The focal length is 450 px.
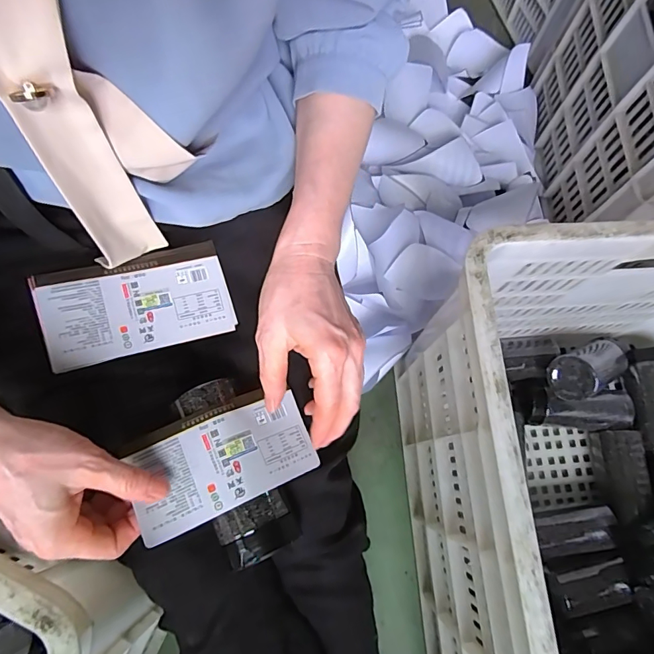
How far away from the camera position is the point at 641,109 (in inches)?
22.08

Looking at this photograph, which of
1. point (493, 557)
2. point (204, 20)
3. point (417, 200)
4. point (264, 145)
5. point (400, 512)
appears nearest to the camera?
point (204, 20)

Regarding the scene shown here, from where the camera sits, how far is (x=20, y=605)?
0.28m

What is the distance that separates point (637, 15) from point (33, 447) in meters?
0.79

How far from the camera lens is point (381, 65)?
0.36 m

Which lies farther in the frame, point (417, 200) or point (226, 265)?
point (417, 200)

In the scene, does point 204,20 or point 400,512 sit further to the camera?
point 400,512

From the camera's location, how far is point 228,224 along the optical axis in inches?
16.65

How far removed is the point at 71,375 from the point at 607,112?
28.83 inches

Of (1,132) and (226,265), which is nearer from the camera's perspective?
(1,132)

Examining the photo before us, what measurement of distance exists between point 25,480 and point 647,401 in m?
0.73

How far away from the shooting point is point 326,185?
0.34 m

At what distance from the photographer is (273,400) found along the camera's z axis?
0.36 m

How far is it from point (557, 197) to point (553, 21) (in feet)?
1.01

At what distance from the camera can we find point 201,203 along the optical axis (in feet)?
1.25

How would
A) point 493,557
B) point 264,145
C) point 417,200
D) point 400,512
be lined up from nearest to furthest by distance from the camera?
1. point 493,557
2. point 264,145
3. point 400,512
4. point 417,200

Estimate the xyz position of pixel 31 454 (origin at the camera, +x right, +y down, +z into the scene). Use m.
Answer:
(-0.186, 0.080, 0.282)

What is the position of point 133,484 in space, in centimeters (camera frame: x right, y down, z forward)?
(-13.8, 11.3, 32.1)

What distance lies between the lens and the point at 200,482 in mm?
349

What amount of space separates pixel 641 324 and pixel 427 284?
1.003 feet

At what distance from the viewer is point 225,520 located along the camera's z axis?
35.5 cm

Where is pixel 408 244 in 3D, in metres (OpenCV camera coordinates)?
(0.127, -0.128, 0.696)

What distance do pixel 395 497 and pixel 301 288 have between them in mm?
430
